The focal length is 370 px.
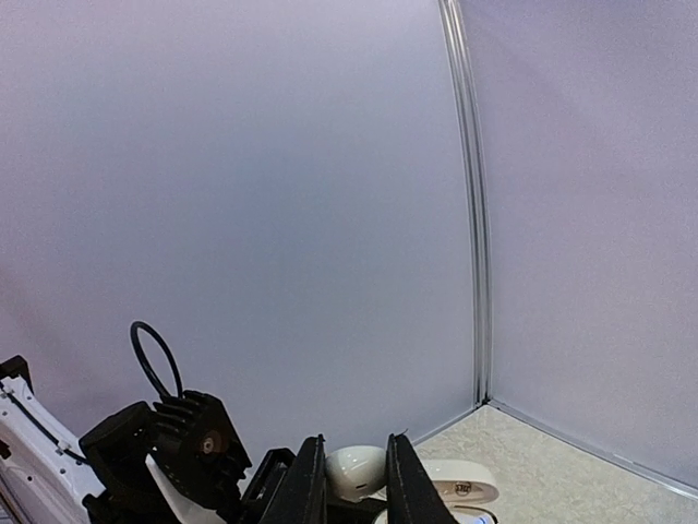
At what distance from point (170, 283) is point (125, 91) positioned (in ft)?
0.95

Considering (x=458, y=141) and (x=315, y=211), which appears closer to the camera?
(x=315, y=211)

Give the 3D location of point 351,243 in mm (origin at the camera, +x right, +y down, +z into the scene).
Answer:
(2, -28, 632)

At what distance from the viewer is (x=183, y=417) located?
0.13 metres

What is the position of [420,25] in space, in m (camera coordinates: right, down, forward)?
(0.144, -0.485, 0.655)

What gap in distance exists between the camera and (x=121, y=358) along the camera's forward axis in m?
0.46

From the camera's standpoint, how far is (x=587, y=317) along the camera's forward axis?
0.57 m

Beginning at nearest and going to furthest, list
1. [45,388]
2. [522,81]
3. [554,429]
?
[45,388] < [522,81] < [554,429]

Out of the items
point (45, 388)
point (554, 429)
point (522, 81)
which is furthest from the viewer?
point (554, 429)

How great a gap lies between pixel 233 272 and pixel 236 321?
0.08 m

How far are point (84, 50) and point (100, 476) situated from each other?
1.767 ft

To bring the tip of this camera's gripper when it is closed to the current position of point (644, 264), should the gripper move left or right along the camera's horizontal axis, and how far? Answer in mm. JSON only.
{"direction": "right", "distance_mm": 462}

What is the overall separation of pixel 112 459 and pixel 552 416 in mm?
785

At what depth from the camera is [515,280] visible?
2.342 feet

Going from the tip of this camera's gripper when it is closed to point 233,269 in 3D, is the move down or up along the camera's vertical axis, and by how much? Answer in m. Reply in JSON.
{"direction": "up", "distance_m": 0.040}

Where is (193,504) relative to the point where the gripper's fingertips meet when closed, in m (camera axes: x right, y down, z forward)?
(-0.077, 0.065, 0.048)

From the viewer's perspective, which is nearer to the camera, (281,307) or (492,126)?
(281,307)

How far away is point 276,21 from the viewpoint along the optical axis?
517 mm

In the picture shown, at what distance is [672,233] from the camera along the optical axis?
0.41 meters

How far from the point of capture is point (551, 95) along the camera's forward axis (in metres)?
0.55

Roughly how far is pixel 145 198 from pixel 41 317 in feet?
0.78

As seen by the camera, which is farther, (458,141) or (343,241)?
(458,141)

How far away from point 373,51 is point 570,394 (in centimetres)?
76.1

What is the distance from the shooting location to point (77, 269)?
0.42m

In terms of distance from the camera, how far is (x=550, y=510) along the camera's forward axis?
447 millimetres

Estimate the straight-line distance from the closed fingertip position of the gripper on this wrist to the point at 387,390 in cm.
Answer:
65.0

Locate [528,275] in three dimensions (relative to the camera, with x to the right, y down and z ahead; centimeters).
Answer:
(35.3, 3.0, 68.3)
